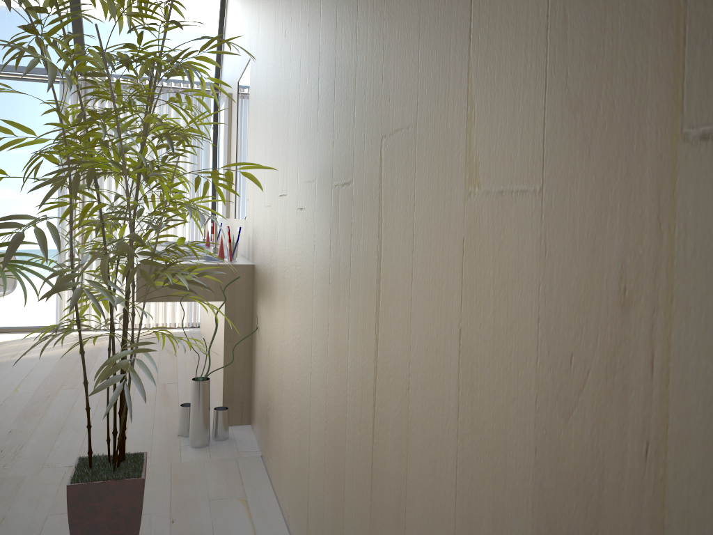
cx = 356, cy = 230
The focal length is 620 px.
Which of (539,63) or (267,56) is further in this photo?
(267,56)

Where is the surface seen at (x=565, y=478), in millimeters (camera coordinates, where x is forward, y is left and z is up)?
(621, -210, -250)

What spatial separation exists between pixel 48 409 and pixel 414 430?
275 cm

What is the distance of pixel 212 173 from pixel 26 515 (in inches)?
52.7

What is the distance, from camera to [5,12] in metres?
13.9

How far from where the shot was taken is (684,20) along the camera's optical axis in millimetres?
488

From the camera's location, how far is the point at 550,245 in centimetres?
65

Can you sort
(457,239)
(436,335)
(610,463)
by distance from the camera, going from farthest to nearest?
(436,335) → (457,239) → (610,463)

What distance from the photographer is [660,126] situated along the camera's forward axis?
1.67 feet

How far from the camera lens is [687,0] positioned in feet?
1.59

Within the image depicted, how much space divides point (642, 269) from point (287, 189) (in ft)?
5.55

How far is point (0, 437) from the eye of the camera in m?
2.72

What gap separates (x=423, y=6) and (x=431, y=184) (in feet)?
0.97

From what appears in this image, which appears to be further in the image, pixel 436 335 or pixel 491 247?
pixel 436 335

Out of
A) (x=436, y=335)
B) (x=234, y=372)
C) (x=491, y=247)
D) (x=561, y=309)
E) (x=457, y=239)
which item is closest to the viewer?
(x=561, y=309)

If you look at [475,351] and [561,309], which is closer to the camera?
[561,309]

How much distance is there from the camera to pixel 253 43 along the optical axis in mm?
3143

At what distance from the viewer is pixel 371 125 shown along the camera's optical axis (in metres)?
1.25

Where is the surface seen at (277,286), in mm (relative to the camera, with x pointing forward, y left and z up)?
(2304, 295, -210)

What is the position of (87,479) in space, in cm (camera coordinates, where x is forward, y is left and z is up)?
(169, 74, -68)

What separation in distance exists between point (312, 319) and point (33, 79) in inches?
171

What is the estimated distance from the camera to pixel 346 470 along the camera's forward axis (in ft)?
4.51

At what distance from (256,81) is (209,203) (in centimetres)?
1258
